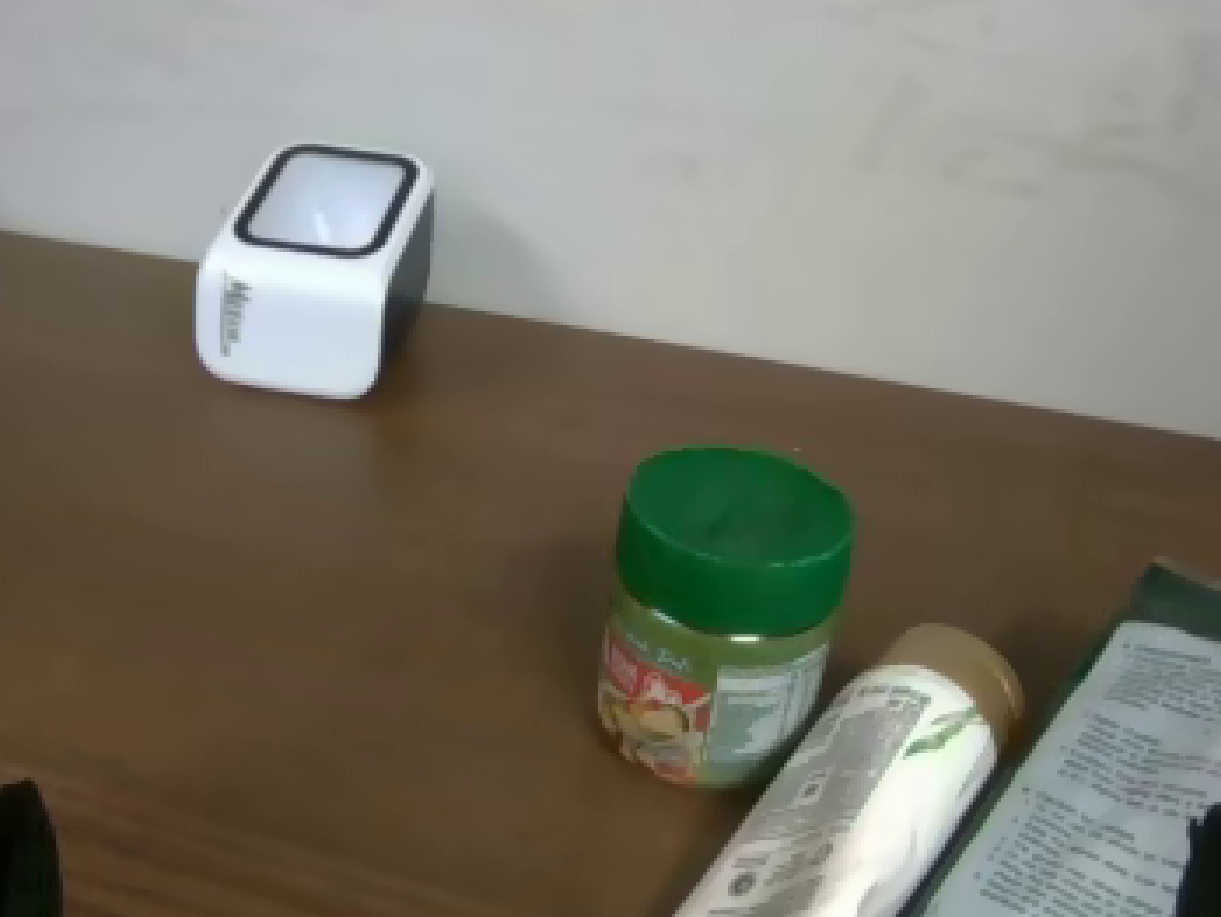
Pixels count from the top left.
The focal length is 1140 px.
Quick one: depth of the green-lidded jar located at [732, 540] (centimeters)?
30.7cm
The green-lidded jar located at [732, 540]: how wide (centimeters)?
6.2cm
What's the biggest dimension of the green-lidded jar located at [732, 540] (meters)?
0.099m
